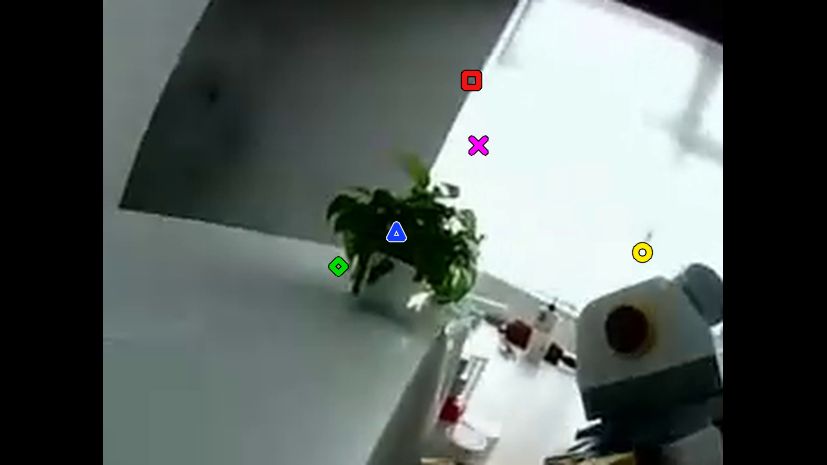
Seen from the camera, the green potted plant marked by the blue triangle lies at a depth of 111 cm.
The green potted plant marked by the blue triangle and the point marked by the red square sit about 193 cm from each other.
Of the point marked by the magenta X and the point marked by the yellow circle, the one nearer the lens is the point marked by the yellow circle.
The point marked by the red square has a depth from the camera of 277 cm.
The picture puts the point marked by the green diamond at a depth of 150 cm.
